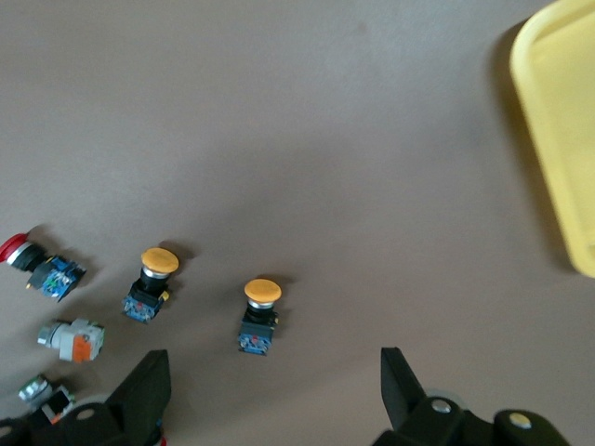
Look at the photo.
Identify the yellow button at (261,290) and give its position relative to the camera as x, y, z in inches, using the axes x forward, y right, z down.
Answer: 15.0, -1.6, 2.7
